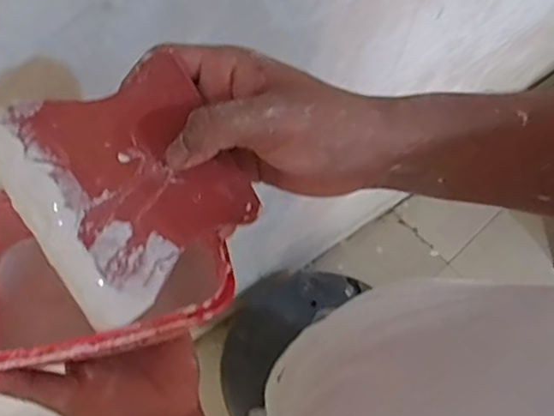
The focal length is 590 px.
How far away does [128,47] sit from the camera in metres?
0.405

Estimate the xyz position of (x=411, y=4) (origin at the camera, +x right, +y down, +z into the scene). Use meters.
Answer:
(0.148, -0.224, 0.668)

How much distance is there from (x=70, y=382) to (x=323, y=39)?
0.400 m

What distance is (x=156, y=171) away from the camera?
0.992 feet

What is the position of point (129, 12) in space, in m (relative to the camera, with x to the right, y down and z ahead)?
(-0.095, -0.126, 0.380)

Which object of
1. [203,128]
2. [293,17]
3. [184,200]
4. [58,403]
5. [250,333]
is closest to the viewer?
[203,128]

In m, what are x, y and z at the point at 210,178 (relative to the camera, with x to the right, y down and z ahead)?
(-0.035, -0.015, 0.308)

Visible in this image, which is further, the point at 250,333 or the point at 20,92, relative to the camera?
the point at 250,333

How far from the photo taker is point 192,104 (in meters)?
0.302

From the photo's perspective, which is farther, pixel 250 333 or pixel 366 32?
pixel 250 333

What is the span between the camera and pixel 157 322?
0.314m

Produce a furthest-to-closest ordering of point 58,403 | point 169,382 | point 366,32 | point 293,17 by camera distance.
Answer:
point 366,32 → point 293,17 → point 169,382 → point 58,403

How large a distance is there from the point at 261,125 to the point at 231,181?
4.5 cm

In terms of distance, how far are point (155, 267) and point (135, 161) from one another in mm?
56

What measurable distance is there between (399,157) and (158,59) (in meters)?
0.133

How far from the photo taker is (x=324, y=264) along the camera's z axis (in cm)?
189.9

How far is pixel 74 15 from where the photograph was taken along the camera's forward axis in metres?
0.359

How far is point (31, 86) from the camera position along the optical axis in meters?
0.401

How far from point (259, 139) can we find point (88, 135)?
0.087 m

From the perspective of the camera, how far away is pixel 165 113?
300 mm

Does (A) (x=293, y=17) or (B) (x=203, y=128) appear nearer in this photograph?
(B) (x=203, y=128)

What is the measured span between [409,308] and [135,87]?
24.2cm

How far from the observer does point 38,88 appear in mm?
404
